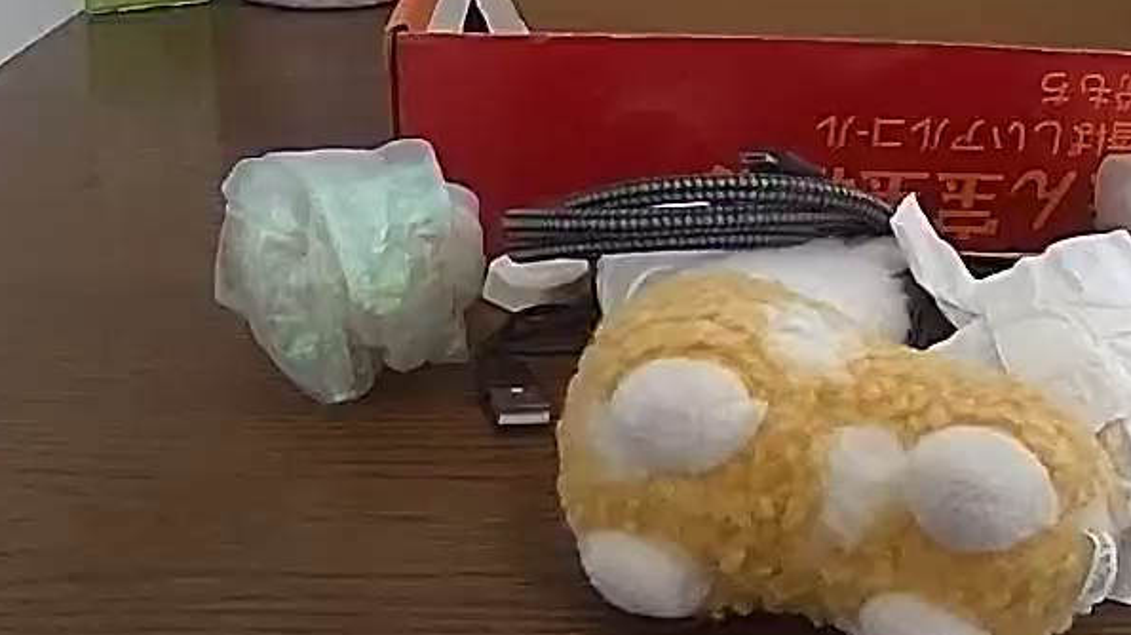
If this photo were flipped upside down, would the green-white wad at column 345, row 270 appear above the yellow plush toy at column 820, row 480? no
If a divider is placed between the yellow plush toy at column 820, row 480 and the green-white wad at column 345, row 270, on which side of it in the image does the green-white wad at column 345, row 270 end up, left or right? left
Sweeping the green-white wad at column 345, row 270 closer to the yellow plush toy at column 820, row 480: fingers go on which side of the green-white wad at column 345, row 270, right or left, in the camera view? left
